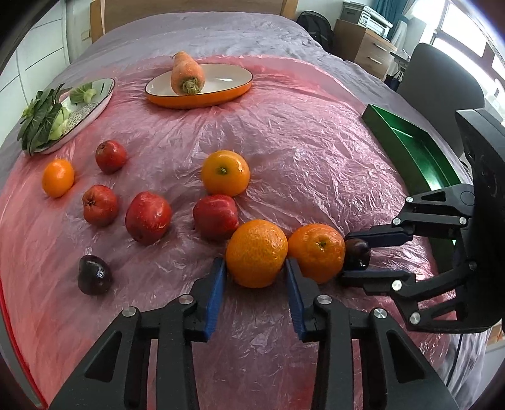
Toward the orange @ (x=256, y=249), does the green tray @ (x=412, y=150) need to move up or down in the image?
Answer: down
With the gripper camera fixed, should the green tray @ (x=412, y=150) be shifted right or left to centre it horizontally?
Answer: left
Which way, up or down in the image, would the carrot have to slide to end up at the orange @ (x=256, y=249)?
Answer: down
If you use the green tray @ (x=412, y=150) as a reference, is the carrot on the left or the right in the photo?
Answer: left
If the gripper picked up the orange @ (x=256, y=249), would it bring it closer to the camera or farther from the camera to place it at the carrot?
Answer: farther
